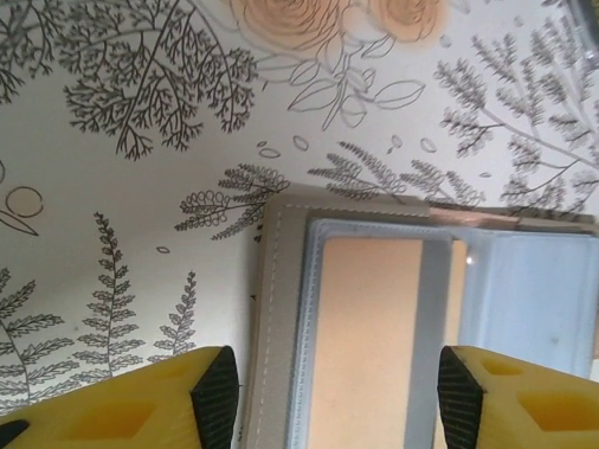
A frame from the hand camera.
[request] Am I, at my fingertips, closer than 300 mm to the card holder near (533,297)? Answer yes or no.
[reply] yes
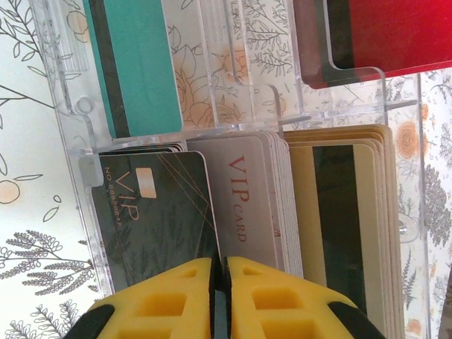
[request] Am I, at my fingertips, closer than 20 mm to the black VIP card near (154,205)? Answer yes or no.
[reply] no
